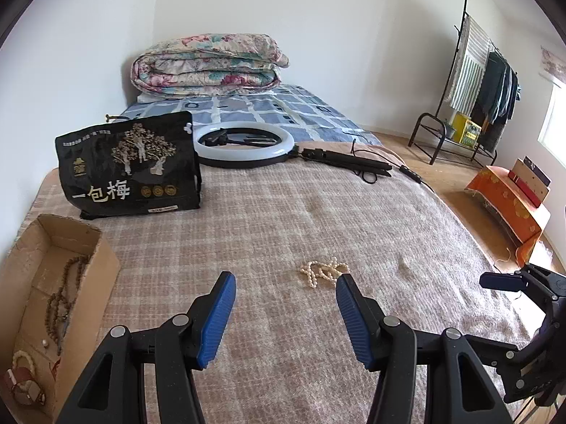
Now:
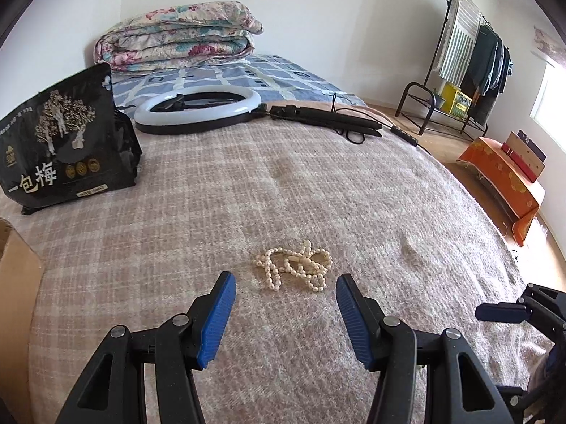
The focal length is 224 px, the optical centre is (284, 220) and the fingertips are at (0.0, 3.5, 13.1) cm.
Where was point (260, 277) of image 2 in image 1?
[303, 279]
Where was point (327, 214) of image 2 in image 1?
[347, 240]
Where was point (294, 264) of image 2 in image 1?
[325, 271]
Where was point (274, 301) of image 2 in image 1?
[312, 294]
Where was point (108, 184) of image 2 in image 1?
[179, 205]
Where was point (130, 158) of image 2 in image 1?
[197, 186]
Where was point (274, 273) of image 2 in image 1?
[312, 277]
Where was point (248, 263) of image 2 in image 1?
[294, 270]
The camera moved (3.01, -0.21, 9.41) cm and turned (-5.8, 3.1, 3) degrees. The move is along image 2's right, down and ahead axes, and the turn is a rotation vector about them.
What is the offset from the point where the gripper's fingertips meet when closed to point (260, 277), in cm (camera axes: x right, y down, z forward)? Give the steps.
In image 1: (303, 279)
Lens distortion: small
Without the rotation = (303, 279) rotated by (5.8, -3.1, -3) degrees = (293, 254)
Shift in x = 293 − 260 = 33 px
Pixels from centre = 293 − 284 = 9 px
Depth = (focal length × move right − pixels from centre × move ahead) ÷ shift = (224 × 3.01 − 9 × 9.41) ÷ 33 = (674.24 − 84.69) ÷ 33 = 589.55 ÷ 33 = 17.9 cm
Right of the camera = (x − centre x) × depth ÷ focal length = (260 − 284) × 17.9 ÷ 224 = -1.9 cm
Down from the camera = (y − centre y) × depth ÷ focal length = (277 − 220) × 17.9 ÷ 224 = 4.6 cm
Offset = (right, down, depth) − fingertips = (-1.9, 4.6, 17.9) − (0.0, 3.5, 13.1) = (-1.9, 1.1, 4.8) cm
Between the fingers? no
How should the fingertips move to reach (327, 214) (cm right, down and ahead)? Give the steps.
In image 1: (347, 240)
Lens distortion: small
Without the rotation = (347, 240) rotated by (5.8, -3.1, -3) degrees = (334, 214)
Shift in x = 334 − 327 = 7 px, too small to triangulate
Depth ≈ 22.4 cm
Right of the camera = (x − centre x) × depth ÷ focal length = (327 − 284) × 22.4 ÷ 224 = 4.3 cm
Down from the camera = (y − centre y) × depth ÷ focal length = (214 − 220) × 22.4 ÷ 224 = -0.6 cm
Offset = (right, down, depth) − fingertips = (4.3, -0.6, 22.4) − (0.0, 3.5, 13.1) = (4.3, -4.1, 9.3) cm
Between the fingers? no
